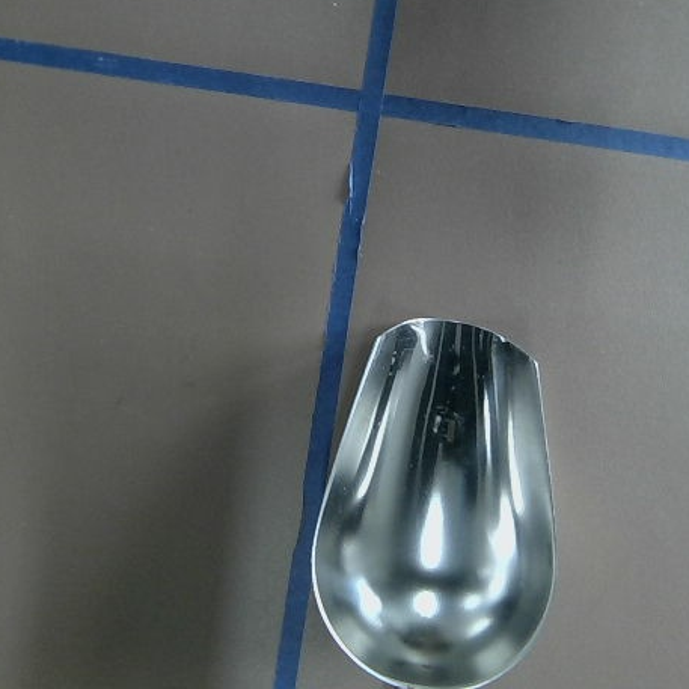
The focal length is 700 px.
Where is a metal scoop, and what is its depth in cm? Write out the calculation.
Pixel: (436, 538)
Endpoints: (329, 484), (552, 529)
Span in the image = √((552 - 329)² + (529 - 484)²) = 227 px
Physical span ≈ 9.5 cm
Distance = focal length · physical span / span in the image = 700 · 9.5 / 227 = 29.3 cm
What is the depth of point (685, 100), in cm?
31.9
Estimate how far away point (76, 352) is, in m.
0.32
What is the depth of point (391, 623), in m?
0.29
